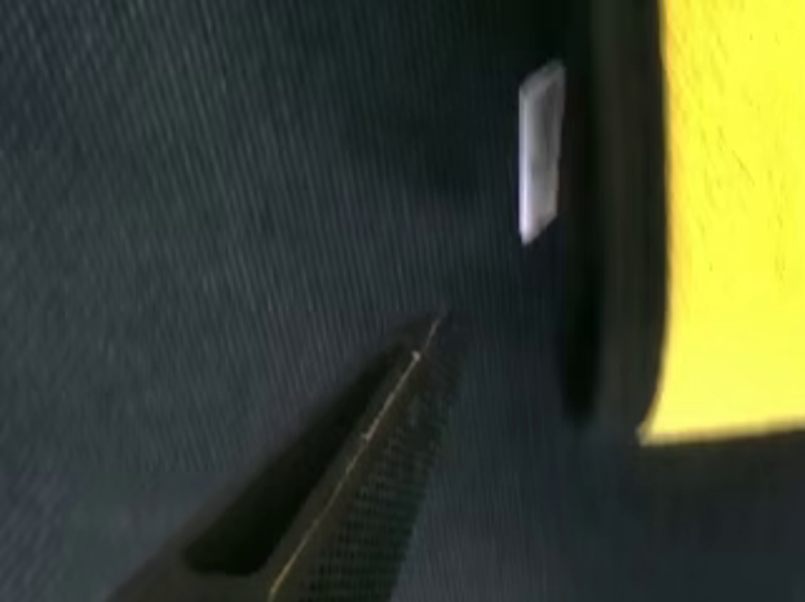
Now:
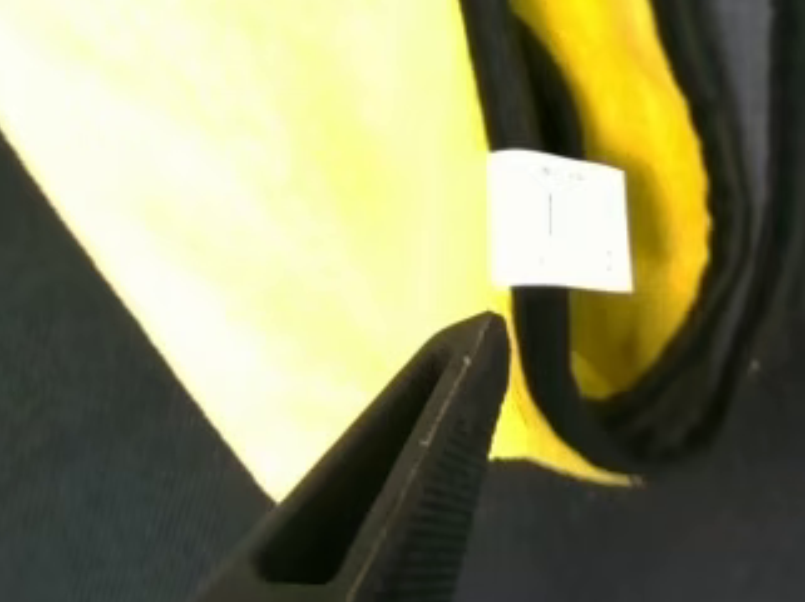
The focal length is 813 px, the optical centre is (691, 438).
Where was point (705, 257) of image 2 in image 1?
moved
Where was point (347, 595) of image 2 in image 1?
on the gripper
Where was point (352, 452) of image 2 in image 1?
on the gripper
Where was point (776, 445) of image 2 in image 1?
out of view
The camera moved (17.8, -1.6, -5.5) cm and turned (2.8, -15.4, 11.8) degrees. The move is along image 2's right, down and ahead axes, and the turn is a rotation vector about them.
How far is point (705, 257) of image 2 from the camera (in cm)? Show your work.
Match in image 1: it moved, so can't triangulate
Depth ≈ 20.6 cm
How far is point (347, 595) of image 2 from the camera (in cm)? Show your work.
Match in image 1: it moves with the camera, so can't triangulate
Depth ≈ 8.0 cm
